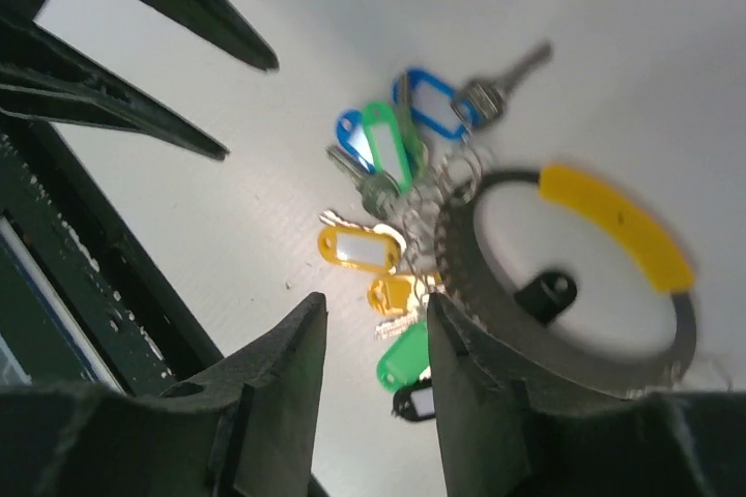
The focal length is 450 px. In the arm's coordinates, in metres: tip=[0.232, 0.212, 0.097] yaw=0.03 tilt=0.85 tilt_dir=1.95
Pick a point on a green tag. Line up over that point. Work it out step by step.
Green tag: pixel (378, 114)
Going straight down, the gripper lands at: (436, 265)
Error right in the image ~ -0.027 m
Error up in the image ~ 0.076 m
Image right, in the arm's axes = (cos(yaw), sin(yaw)) = (cos(0.03), sin(0.03)) = (1.000, 0.030)
Image up, in the arm's axes = (-sin(yaw), cos(yaw)) = (-0.030, 1.000)
Move = error right * image right + error up * image up = -0.027 * (1.000, 0.030) + 0.076 * (-0.030, 1.000) = (-0.029, 0.075) m
Target = tip + move = (0.232, 0.212) + (-0.029, 0.075) = (0.203, 0.287) m
Length of the move = sqrt((-0.029)**2 + 0.075**2) = 0.080 m
Already lined up (within 0.02 m)? 0.080 >= 0.02, so no
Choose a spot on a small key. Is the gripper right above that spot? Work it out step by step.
Small key: pixel (485, 92)
Going straight down, the gripper lands at: (436, 265)
Error right in the image ~ 0.023 m
Error up in the image ~ 0.085 m
Image right, in the arm's axes = (cos(yaw), sin(yaw)) = (cos(0.03), sin(0.03)) = (1.000, 0.030)
Image up, in the arm's axes = (-sin(yaw), cos(yaw)) = (-0.030, 1.000)
Move = error right * image right + error up * image up = 0.023 * (1.000, 0.030) + 0.085 * (-0.030, 1.000) = (0.020, 0.086) m
Target = tip + move = (0.232, 0.212) + (0.020, 0.086) = (0.252, 0.298) m
Length of the move = sqrt(0.020**2 + 0.086**2) = 0.088 m
Lined up (within 0.02 m)? 0.088 >= 0.02, so no
